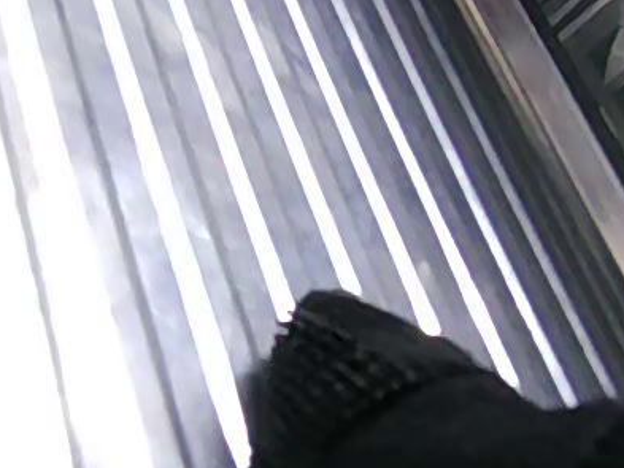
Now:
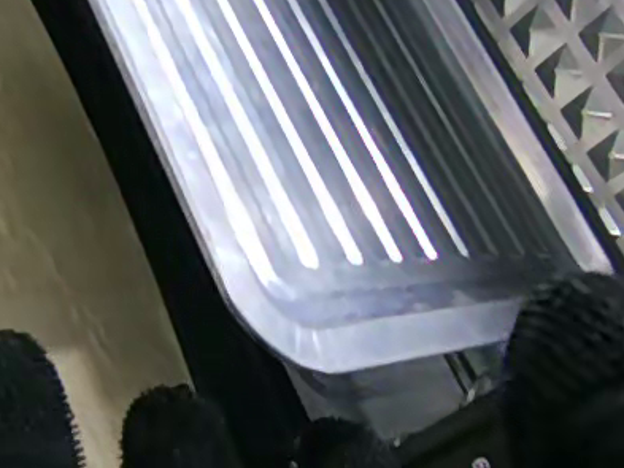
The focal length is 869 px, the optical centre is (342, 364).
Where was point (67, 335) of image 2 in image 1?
out of view
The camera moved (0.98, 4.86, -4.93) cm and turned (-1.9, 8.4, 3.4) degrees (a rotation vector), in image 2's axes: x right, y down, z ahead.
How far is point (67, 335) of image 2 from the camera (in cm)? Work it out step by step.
Match in image 1: out of view, so can't triangulate
Estimated depth: about 22.4 cm
